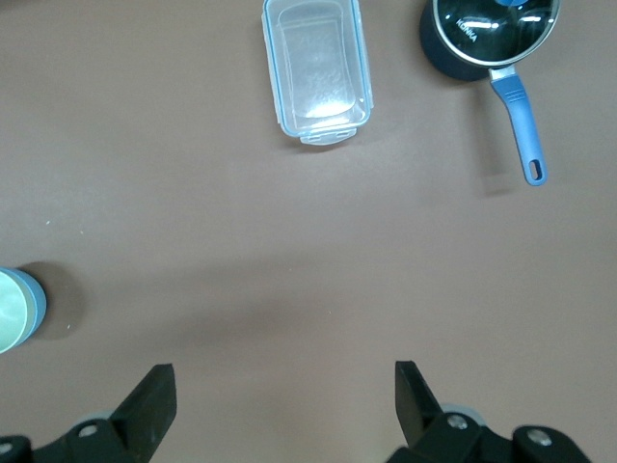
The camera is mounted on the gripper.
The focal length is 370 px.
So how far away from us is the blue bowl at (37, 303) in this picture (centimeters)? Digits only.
58.6
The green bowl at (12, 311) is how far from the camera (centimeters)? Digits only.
62.0
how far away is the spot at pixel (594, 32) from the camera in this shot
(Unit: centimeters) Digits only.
58.2
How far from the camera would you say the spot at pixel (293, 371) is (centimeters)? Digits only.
64.6
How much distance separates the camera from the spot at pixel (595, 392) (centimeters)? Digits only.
64.4
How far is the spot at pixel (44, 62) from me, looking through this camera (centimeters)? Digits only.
59.8
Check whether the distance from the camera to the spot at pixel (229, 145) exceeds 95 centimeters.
no
